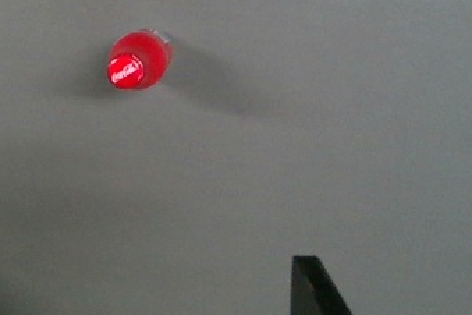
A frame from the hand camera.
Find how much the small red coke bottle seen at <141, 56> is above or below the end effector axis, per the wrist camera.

1.5 in up.

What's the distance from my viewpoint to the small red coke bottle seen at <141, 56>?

About 17.0 in.

